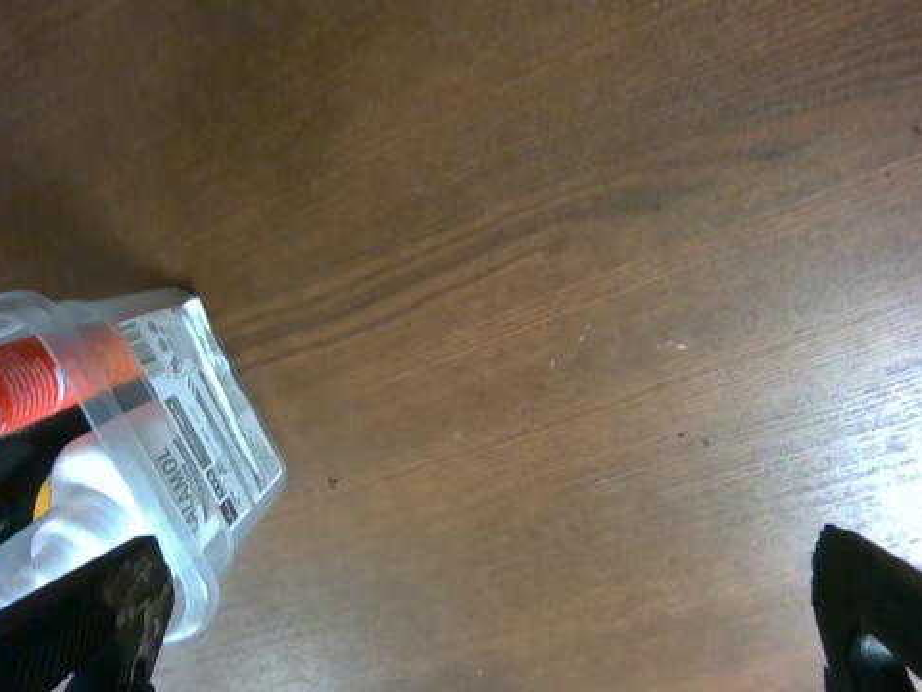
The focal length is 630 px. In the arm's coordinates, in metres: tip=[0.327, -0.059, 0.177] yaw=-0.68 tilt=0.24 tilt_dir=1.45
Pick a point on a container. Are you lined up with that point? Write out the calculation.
Container: pixel (150, 325)
Going straight down, the gripper lands at: (524, 329)
Offset right in the picture ≈ -0.149 m
Offset up in the picture ≈ 0.007 m
Picture right, in the arm's axes = (cos(yaw), sin(yaw)) = (cos(-0.68), sin(-0.68)) = (0.778, -0.629)
Picture up, in the arm's axes = (-sin(yaw), cos(yaw)) = (0.629, 0.778)
Move = offset right × picture right + offset up × picture up = -0.149 × (0.778, -0.629) + 0.007 × (0.629, 0.778) = (-0.112, 0.099) m
Target = tip + move = (0.327, -0.059) + (-0.112, 0.099) = (0.215, 0.040) m
Distance to move = √((-0.112)² + 0.099²) = 0.149 m
Lined up (within 0.02 m)? 0.149 ≥ 0.02, so no
